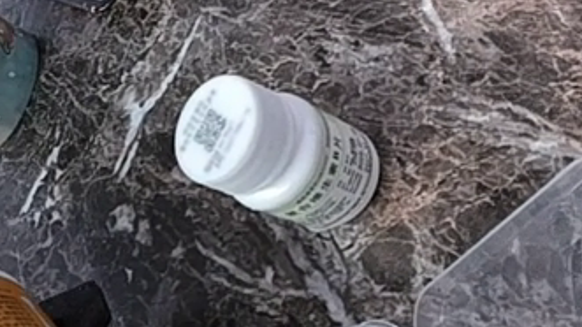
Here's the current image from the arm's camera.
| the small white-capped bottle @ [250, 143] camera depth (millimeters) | 124 |
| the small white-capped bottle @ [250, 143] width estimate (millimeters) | 28 |
